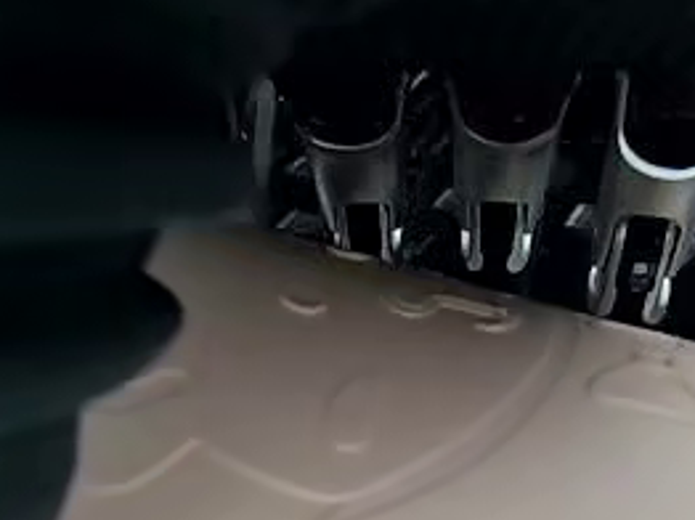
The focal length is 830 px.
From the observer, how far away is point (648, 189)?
0.369 ft

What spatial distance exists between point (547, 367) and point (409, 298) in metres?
0.019

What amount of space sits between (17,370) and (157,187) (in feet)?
0.052

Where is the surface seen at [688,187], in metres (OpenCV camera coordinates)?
(0.045, -0.010, 0.111)

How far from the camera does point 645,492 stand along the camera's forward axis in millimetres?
89

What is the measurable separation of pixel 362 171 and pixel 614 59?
0.036 meters

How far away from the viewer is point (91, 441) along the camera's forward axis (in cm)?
9.3

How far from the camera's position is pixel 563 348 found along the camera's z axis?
0.098 m

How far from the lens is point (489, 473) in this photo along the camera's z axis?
89 mm

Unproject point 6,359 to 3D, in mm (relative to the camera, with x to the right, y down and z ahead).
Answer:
(-22, 7, 57)

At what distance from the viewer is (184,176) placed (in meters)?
0.064

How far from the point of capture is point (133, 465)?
0.298 ft

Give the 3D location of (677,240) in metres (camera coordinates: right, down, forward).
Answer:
(0.048, -0.003, 0.121)

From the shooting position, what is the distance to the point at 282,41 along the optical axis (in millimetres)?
69

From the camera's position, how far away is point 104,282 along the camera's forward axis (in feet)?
0.208
